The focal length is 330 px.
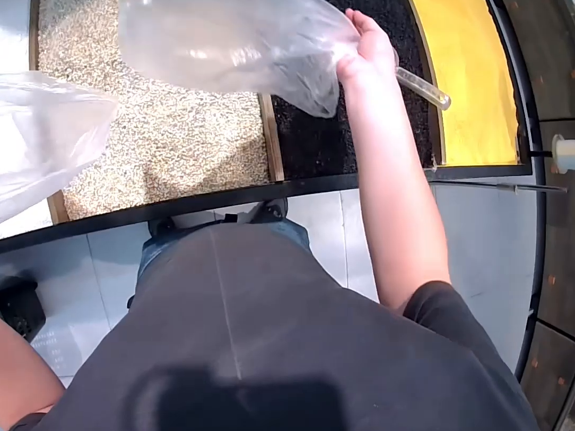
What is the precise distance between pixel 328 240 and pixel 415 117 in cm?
98.1

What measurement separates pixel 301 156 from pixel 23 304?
1.46 meters

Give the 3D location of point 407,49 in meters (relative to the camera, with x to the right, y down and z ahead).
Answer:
(0.271, -0.360, 0.601)

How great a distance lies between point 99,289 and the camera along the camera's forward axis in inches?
52.55

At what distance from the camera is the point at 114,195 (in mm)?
529

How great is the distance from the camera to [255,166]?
606mm

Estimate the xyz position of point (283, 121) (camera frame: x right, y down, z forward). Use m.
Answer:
(-0.003, -0.170, 0.577)

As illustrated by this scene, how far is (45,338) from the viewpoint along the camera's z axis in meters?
1.28

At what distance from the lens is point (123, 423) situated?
15.7 centimetres

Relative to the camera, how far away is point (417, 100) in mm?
640

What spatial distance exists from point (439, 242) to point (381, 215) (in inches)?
3.03

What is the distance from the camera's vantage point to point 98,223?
0.52m

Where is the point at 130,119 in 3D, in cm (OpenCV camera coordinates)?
(-25.5, -17.1, 48.9)

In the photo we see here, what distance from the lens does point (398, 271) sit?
1.095 feet

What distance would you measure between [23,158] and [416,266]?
1.550 ft

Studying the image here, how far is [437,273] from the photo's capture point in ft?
1.07

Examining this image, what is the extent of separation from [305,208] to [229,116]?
109.1 cm

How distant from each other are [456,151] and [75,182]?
0.82m
